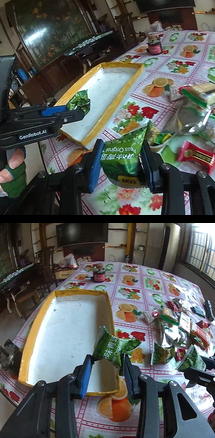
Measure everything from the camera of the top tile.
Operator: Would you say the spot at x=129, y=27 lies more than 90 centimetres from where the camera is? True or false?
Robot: true
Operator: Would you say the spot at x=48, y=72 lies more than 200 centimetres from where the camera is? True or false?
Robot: true
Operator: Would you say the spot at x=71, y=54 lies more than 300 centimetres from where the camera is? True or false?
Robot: false
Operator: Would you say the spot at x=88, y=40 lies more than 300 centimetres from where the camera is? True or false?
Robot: false
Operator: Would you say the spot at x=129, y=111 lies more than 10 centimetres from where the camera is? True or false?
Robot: true
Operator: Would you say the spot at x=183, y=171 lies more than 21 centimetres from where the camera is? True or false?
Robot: false
